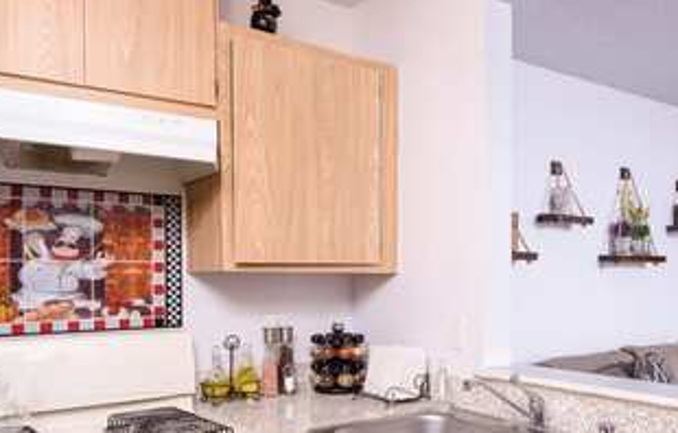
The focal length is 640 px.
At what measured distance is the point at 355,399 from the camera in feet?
6.96

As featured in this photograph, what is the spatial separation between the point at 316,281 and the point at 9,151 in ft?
3.70

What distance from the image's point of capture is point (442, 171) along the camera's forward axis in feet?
6.99

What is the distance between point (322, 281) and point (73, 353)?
37.4 inches

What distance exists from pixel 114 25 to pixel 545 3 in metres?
1.66

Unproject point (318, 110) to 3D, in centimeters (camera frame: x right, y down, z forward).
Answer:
(-6, -34, 216)

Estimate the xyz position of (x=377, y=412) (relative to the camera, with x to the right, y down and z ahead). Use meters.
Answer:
(0.12, 0.60, 1.90)

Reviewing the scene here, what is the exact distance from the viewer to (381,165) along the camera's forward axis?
2.30 metres

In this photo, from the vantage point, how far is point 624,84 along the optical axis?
3.75 metres

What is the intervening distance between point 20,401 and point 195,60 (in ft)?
3.50

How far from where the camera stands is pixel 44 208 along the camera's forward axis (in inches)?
77.7

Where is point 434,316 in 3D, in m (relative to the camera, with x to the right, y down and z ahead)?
(0.33, 0.34, 2.12)

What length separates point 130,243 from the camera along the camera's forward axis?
209 centimetres

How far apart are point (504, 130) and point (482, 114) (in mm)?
90

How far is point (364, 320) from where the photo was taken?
2.47m

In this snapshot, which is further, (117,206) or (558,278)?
(558,278)

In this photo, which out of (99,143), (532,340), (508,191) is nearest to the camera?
(99,143)

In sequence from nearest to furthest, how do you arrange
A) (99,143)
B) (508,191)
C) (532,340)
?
1. (99,143)
2. (508,191)
3. (532,340)

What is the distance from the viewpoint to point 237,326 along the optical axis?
2284mm

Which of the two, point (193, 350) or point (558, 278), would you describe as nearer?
point (193, 350)

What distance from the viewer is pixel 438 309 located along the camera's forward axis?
6.92ft

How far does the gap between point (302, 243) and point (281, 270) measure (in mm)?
111

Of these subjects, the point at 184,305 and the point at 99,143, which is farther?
the point at 184,305
